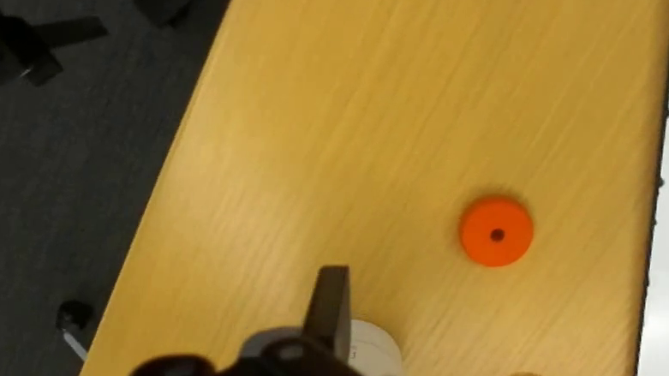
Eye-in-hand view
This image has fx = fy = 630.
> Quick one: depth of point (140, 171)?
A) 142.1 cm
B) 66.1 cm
A
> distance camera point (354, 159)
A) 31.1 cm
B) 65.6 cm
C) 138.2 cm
A
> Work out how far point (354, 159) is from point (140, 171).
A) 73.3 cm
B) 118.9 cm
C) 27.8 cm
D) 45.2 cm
B
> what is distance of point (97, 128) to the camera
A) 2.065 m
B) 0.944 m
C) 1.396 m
C
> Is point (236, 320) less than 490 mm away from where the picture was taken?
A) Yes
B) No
A
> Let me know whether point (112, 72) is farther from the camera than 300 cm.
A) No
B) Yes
A
